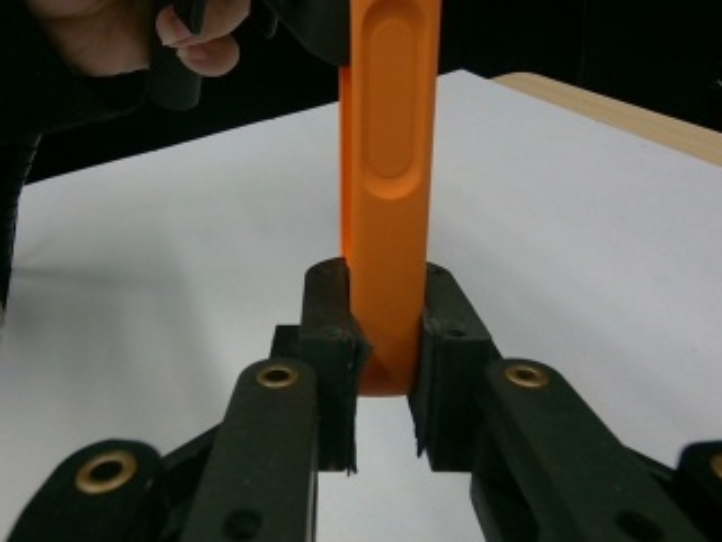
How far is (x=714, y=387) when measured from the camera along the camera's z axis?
226 millimetres

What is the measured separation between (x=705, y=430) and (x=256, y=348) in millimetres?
207

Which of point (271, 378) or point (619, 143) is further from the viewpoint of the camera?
point (619, 143)

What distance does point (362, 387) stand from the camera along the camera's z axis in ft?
0.29

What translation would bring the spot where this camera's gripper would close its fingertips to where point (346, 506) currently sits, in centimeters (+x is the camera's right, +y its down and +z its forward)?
(-0.8, 8.7, 8.1)

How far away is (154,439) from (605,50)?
5.368 feet

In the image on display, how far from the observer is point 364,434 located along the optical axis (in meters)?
0.22

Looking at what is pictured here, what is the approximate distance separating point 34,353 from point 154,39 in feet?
0.62

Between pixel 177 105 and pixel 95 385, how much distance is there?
0.15m

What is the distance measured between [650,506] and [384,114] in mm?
58

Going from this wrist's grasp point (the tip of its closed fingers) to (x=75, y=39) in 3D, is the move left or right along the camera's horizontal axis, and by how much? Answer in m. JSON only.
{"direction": "left", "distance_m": 0.121}

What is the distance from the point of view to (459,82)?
0.56 metres

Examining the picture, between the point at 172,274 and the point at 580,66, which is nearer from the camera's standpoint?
the point at 172,274

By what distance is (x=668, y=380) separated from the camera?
0.755 feet

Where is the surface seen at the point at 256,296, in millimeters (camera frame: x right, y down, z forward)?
(-65, 16, 297)

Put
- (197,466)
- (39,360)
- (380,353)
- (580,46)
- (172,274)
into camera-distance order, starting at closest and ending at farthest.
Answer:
(197,466) < (380,353) < (39,360) < (172,274) < (580,46)

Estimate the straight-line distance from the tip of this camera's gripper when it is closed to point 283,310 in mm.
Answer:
181

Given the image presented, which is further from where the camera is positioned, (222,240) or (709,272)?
(222,240)

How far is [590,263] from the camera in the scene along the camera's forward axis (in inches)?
11.76

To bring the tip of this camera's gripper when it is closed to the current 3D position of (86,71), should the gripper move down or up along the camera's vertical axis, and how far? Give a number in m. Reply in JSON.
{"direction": "up", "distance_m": 0.095}

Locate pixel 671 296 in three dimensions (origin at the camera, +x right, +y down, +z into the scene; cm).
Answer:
(16.6, 1.4, 27.2)

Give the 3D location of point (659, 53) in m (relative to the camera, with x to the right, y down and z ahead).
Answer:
(0.837, -0.613, 1.416)

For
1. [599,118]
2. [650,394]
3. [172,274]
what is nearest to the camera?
[650,394]

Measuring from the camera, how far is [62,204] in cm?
41.4

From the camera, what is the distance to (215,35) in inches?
7.66

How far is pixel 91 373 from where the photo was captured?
0.26 m

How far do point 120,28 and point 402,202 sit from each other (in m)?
0.19
